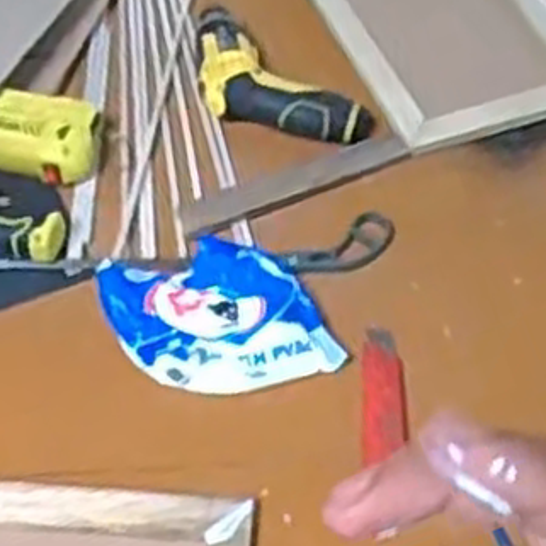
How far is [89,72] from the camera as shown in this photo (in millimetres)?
1013

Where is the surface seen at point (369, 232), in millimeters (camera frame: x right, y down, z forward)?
(77, -33, 912)

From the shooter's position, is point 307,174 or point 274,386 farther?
point 307,174

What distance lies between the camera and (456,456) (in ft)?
0.728

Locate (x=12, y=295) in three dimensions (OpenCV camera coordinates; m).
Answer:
(-0.201, 0.017, 0.891)

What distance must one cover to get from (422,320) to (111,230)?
0.835 feet

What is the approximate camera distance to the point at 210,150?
3.167 ft

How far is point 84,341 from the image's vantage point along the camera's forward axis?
2.757 feet

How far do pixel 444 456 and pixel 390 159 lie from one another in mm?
752

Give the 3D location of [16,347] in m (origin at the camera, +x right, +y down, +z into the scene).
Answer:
(-0.186, 0.054, 0.836)

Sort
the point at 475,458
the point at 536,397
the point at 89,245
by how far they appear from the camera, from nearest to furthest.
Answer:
the point at 475,458, the point at 536,397, the point at 89,245

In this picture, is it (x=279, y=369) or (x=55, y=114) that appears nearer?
(x=279, y=369)

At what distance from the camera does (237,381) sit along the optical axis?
2.669 ft

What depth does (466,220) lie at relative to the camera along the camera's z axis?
3.070ft

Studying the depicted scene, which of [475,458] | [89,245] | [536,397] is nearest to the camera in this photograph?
[475,458]

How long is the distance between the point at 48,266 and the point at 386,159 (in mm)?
293

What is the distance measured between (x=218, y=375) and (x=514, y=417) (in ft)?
0.678

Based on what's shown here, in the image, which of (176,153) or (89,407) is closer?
(89,407)

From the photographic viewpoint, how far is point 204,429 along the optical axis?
0.837 m

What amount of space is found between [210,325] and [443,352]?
0.563ft

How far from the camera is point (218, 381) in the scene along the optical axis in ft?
2.669

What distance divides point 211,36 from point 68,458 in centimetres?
38.6

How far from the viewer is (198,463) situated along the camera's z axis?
2.739ft
